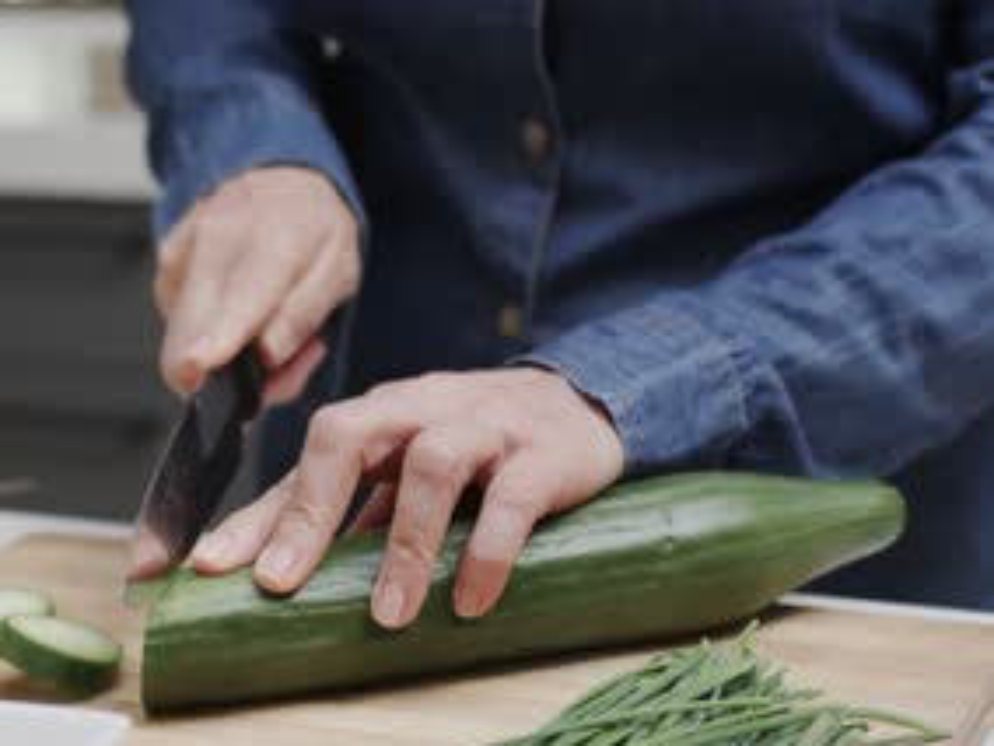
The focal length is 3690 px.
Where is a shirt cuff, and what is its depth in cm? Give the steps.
Pixel: (656, 383)
Edge pixels: (565, 334), (743, 432)
Apparent size = √((743 - 565)² + (432 - 334)²) = 203 px
Real size ≈ 7.6 cm
Distance from the camera = focal length · real size / apparent size = 3690 · 7.6 / 203 = 138.1 cm
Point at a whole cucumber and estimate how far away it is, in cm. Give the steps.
Pixel: (540, 607)
Edge pixels: (148, 663), (897, 516)
Apparent size = √((897 - 148)² + (663 - 516)²) = 763 px
Real size ≈ 27.4 cm
Distance from the camera = focal length · real size / apparent size = 3690 · 27.4 / 763 = 132.5 cm
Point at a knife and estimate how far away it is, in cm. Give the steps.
Pixel: (197, 464)
Edge pixels: (145, 576), (253, 351)
Apparent size = √((253 - 145)² + (576 - 351)²) = 250 px
Real size ≈ 9.4 cm
Distance from the camera = focal length · real size / apparent size = 3690 · 9.4 / 250 = 138.7 cm
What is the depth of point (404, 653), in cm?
130.7
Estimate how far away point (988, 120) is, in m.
1.420
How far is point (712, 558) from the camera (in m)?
1.332
